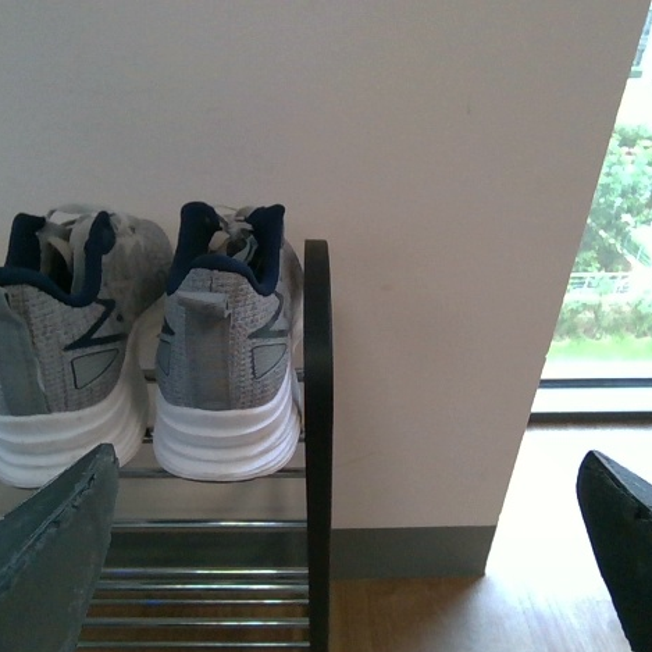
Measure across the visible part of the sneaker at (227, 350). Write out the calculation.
True size ≈ 14.6 cm
Endpoints: (225, 480), (230, 219)
Size in the image = √((230 − 225)² + (480 − 219)²) = 261 px
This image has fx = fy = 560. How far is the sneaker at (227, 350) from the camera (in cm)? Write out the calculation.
Distance = focal length × true size ÷ size in the image = 560 × 14.6 ÷ 261 = 31.3 cm
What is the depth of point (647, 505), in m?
0.081
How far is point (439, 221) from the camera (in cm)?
48.2
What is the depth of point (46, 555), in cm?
7.5
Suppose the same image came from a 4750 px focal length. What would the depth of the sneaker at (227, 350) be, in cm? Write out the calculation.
Distance = focal length × true size ÷ size in the image = 4750 × 14.6 ÷ 261 = 265.7 cm
